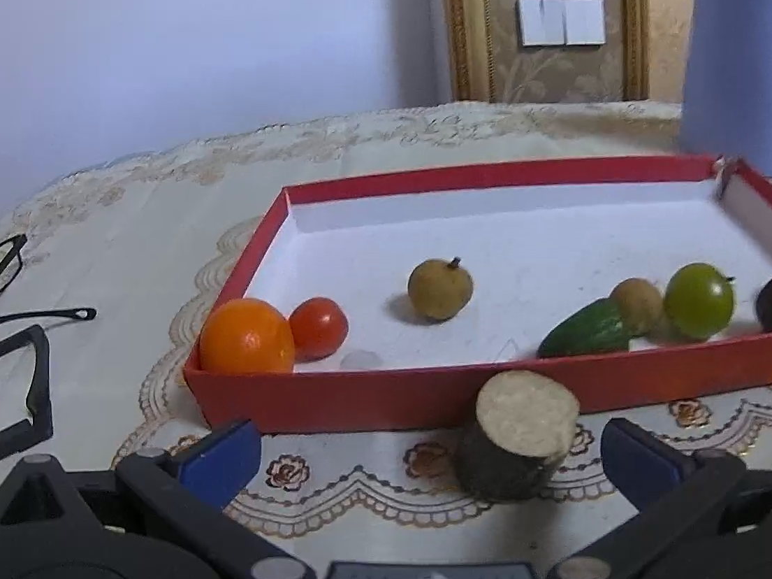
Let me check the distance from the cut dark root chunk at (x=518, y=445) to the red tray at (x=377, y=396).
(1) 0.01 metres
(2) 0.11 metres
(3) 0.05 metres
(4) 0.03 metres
(3) 0.05 metres
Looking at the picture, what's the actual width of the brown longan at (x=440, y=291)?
0.03 metres
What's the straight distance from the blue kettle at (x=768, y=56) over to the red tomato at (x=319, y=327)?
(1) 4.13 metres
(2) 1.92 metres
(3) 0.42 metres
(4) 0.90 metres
(3) 0.42 metres
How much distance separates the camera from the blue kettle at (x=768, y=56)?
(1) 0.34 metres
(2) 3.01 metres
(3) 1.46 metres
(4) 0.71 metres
(1) 0.34 metres
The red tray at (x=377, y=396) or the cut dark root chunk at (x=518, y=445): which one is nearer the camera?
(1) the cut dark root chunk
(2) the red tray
(1) the cut dark root chunk
